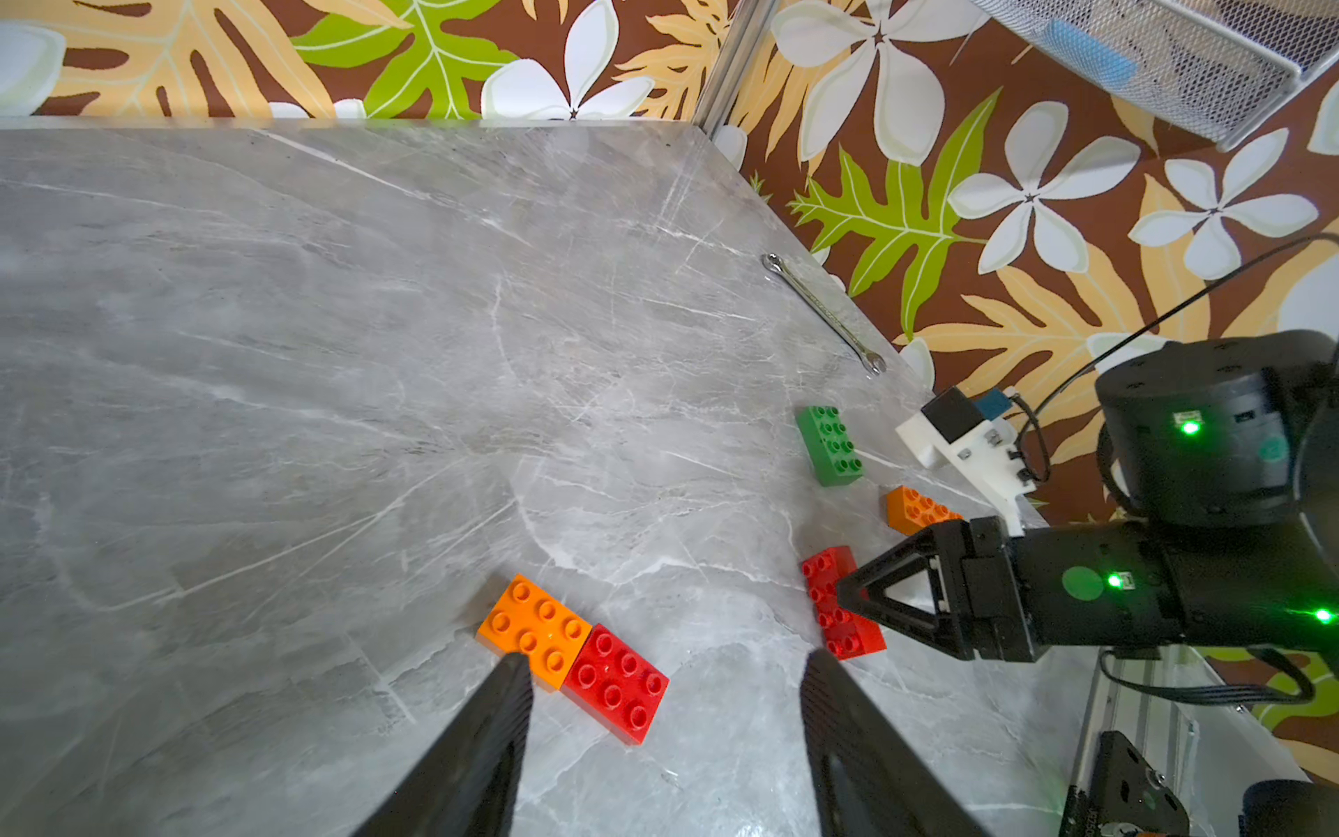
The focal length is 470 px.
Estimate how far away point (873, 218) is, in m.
0.59
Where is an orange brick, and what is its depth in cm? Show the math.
Pixel: (532, 626)
Edges: (495, 604), (575, 660)
Size in the image = sqrt((575 - 495)**2 + (660 - 604)**2) = 98 px
Physical size ~ 4.8 cm
Depth = focal length * physical size / size in the image = 470 * 4.8 / 98 = 23.0 cm
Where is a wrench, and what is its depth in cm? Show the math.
Pixel: (872, 358)
Edges: (765, 254), (882, 372)
Size in the image = sqrt((882 - 765)**2 + (372 - 254)**2) = 166 px
Physical size ~ 18.1 cm
Depth = focal length * physical size / size in the image = 470 * 18.1 / 166 = 51.2 cm
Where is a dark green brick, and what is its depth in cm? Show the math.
Pixel: (839, 469)
Edges: (810, 407), (845, 483)
Size in the image = sqrt((845 - 810)**2 + (483 - 407)**2) = 84 px
Physical size ~ 6.8 cm
Depth = focal length * physical size / size in the image = 470 * 6.8 / 84 = 38.0 cm
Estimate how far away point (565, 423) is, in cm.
32.7
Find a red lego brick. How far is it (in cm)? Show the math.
Pixel: (616, 684)
Edges: (578, 655), (654, 717)
Size in the image = sqrt((654 - 578)**2 + (717 - 655)**2) = 98 px
Physical size ~ 4.8 cm
Depth = focal length * physical size / size in the image = 470 * 4.8 / 98 = 23.0 cm
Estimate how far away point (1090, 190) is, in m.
0.43
